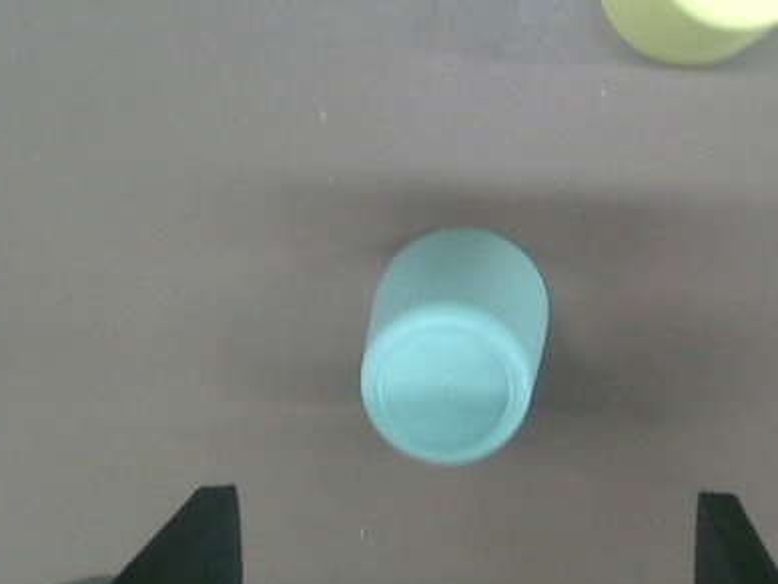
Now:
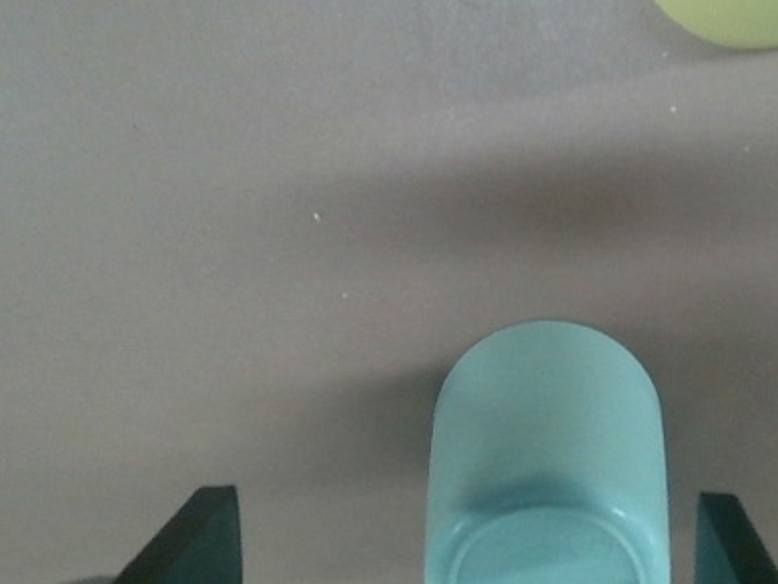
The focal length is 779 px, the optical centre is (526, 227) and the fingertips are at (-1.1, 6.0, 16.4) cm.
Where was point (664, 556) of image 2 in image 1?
[529, 382]
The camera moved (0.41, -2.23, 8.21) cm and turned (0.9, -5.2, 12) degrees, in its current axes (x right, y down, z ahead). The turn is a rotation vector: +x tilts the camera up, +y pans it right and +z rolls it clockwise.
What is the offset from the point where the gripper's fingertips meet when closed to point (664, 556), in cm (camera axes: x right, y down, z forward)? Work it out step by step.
Same point in image 1: (529, 382)
Lens distortion: small
With the camera's turn undone = (529, 382) rotated by (-0.9, 5.2, -12) degrees = (633, 384)
Parallax in y = 384 - 556 = -172 px
Pixels from centre = 384 - 227 = 157 px
Depth = (focal length * move down - pixels from centre * move ahead) / parallax = (779 * (-2.23) - 157 * 8.21) / (-172) = (-1737.17 - 1288.97) / (-172) = -3026.14 / (-172) = 17.6 cm
Right of the camera = (x - centre x) * depth / focal length = (664 - 526) * 17.6 / 779 = 3.1 cm
Down from the camera = (y - centre y) * depth / focal length = (556 - 227) * 17.6 / 779 = 7.4 cm
From the fingertips = (right, down, depth) - fingertips = (3.1, 7.4, 17.6) - (-1.1, 6.0, 16.4) = (4.2, 1.4, 1.2) cm
Between the fingers? maybe
